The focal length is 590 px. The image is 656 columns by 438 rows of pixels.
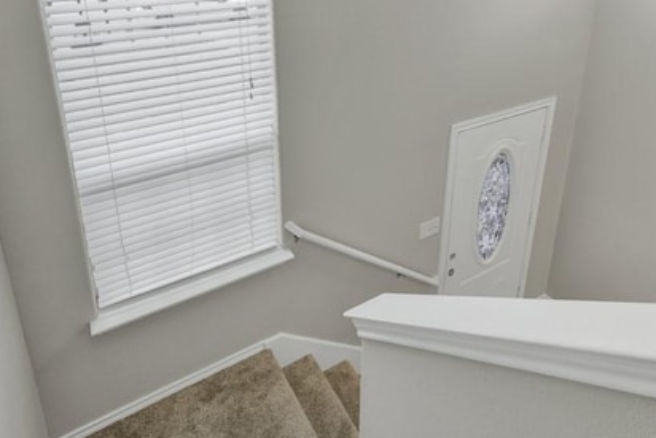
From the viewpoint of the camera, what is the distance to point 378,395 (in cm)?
177

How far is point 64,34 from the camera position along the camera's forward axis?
84.8 inches

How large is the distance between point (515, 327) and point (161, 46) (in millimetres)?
1837

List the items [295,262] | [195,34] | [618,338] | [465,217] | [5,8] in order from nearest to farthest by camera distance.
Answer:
[618,338]
[5,8]
[195,34]
[295,262]
[465,217]

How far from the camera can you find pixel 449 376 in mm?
1338

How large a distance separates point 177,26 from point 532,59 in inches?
90.7

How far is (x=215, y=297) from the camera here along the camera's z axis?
3.00 meters

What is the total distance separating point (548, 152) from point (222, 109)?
2.54 m

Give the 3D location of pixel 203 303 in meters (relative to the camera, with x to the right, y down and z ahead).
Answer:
(-0.60, 0.41, 2.97)

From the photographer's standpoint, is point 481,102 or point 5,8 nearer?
point 5,8

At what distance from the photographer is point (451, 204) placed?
3.77m

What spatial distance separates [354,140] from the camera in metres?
3.06

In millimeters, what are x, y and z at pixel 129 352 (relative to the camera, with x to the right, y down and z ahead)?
(-901, 613, 2860)

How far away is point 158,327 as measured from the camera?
2.89m

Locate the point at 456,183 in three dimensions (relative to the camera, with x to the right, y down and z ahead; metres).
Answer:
(0.83, -0.23, 3.70)

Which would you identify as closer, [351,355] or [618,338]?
[618,338]

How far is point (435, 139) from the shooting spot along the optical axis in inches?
134

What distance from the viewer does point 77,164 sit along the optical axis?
2380 mm

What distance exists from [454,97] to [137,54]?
1.79 m

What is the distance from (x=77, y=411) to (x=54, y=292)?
65cm

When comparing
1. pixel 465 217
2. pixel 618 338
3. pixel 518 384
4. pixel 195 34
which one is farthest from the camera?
pixel 465 217

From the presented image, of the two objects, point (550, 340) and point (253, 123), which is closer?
point (550, 340)

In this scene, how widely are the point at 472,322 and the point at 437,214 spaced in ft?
8.45
